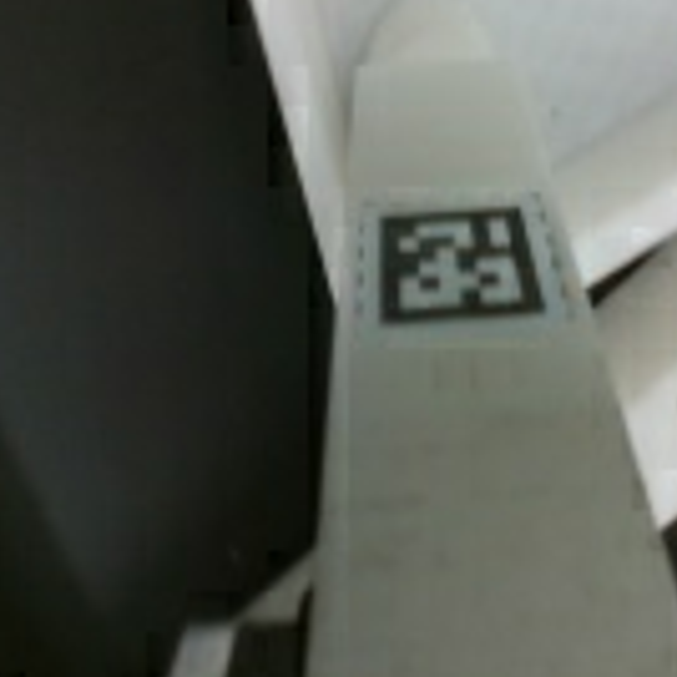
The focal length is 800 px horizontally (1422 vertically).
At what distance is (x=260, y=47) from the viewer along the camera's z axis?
0.188 m

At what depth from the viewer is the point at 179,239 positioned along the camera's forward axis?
203 millimetres

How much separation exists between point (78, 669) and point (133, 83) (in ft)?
0.328

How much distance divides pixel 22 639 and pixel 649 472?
171mm

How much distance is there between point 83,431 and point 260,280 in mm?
53

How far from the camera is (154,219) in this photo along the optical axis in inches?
7.95

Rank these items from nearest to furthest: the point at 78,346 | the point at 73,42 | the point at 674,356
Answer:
the point at 674,356
the point at 73,42
the point at 78,346

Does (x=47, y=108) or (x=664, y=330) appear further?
(x=47, y=108)

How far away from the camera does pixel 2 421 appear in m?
0.219

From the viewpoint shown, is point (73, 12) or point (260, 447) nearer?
point (73, 12)

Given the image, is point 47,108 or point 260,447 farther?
point 260,447

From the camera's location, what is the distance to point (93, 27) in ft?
0.625

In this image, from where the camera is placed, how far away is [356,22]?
0.183m

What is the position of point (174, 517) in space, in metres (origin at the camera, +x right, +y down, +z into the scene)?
(-0.044, 0.027, 0.224)

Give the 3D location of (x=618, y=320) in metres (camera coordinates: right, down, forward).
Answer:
(0.066, -0.002, 0.183)

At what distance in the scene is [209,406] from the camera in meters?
0.214

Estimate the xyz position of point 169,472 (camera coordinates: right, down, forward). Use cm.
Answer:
(-4.4, 2.0, 22.0)

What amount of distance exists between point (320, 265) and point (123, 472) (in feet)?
0.205

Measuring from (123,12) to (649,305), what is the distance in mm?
128

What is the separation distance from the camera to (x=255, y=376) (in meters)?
0.211

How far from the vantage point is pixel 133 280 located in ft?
0.677

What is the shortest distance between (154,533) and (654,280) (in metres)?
0.136

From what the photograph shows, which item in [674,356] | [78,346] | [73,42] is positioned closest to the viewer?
[674,356]
